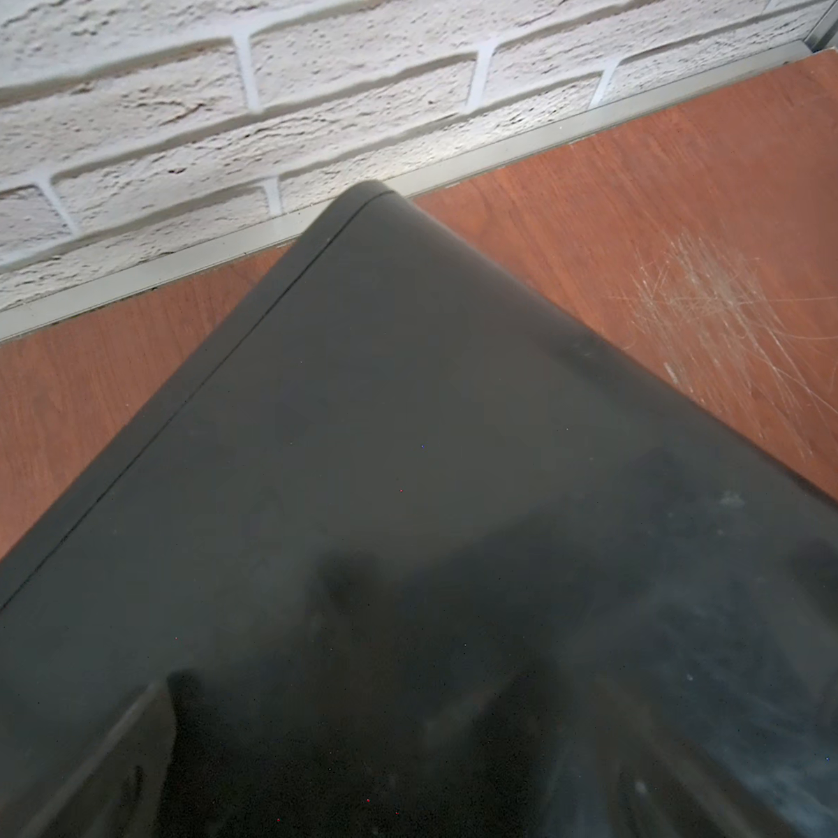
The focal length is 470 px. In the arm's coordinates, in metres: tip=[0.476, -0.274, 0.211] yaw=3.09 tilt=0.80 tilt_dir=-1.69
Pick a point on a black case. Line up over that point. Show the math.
Black case: pixel (410, 496)
Where the gripper would land: (380, 681)
Gap right in the picture ≈ 0.008 m
Gap up in the picture ≈ 0.042 m
Picture right, in the arm's axes = (cos(yaw), sin(yaw)) = (cos(3.09), sin(3.09)) = (-0.999, 0.052)
Picture up, in the arm's axes = (-sin(yaw), cos(yaw)) = (-0.052, -0.999)
Move = gap right × picture right + gap up × picture up = 0.008 × (-0.999, 0.052) + 0.042 × (-0.052, -0.999) = (-0.010, -0.042) m
Target = tip + move = (0.476, -0.274) + (-0.010, -0.042) = (0.466, -0.316) m
Length of the move = √((-0.010)² + (-0.042)²) = 0.043 m
Already lined up (within 0.02 m)? 0.043 ≥ 0.02, so no
